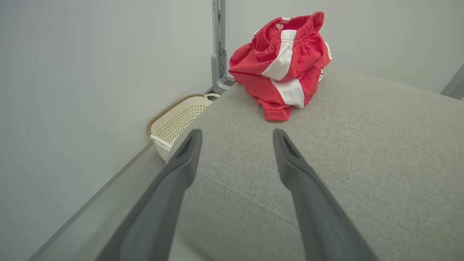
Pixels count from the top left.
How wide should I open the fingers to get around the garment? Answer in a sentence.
I'd estimate 155 mm.
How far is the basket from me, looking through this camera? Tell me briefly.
Looks like 716 mm.
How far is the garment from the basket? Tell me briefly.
Roughly 545 mm.
